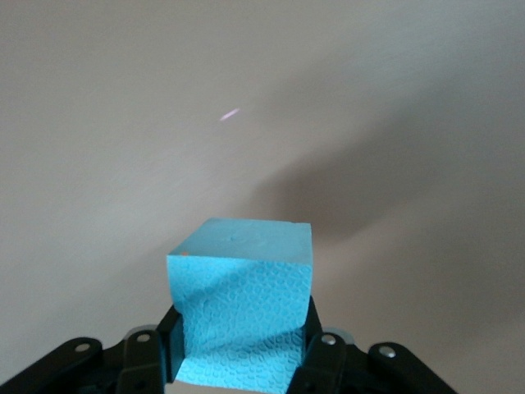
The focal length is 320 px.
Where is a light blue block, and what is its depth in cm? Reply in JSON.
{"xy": [239, 274], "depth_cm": 12.5}
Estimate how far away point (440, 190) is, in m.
0.28
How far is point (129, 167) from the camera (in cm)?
27.6
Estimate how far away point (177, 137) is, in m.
0.27
